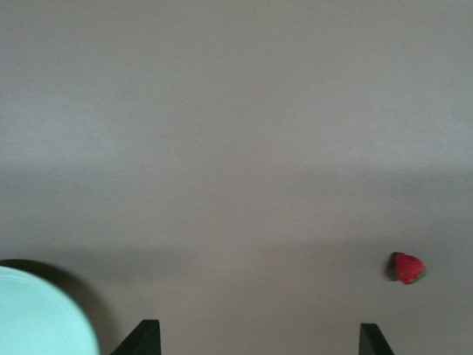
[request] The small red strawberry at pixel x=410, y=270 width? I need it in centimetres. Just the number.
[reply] 3.0
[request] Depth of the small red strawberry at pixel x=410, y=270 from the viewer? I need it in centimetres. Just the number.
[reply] 36.7
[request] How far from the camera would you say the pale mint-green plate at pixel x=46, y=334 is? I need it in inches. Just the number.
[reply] 13.8
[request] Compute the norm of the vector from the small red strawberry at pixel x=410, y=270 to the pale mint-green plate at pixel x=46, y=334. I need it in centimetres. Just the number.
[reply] 39.0
